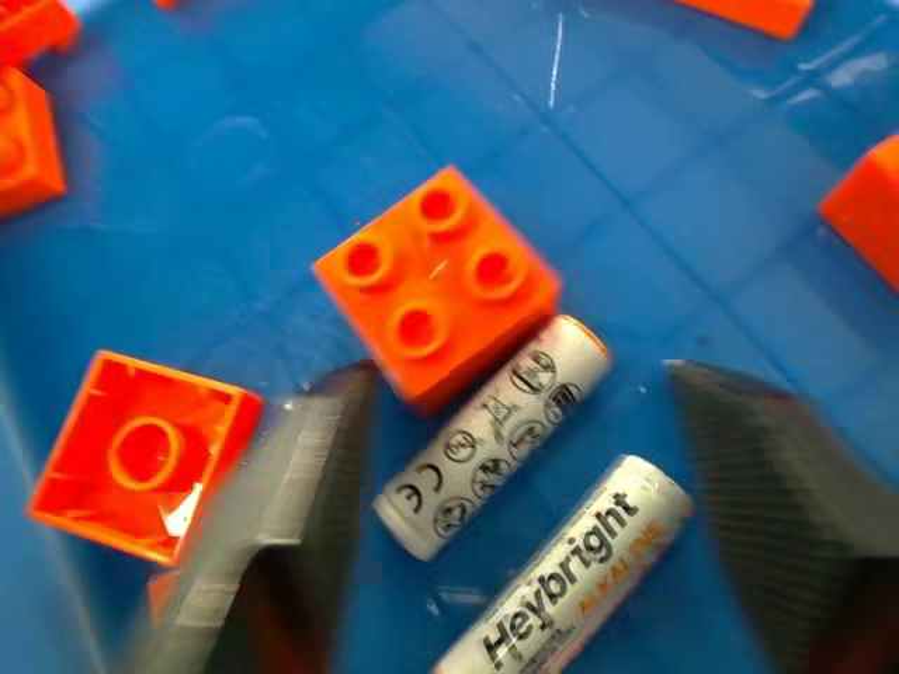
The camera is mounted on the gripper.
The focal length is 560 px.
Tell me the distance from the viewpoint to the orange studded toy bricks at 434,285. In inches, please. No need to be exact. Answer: I'd say 4 inches.
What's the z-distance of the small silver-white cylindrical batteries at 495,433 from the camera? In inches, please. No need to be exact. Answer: About 4 inches.
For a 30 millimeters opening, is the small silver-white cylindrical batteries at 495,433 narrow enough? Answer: Yes
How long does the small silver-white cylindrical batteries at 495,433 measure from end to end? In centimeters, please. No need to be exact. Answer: Estimated 5 centimeters.
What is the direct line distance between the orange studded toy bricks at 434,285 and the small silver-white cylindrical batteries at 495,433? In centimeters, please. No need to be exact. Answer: Close to 3 centimeters.
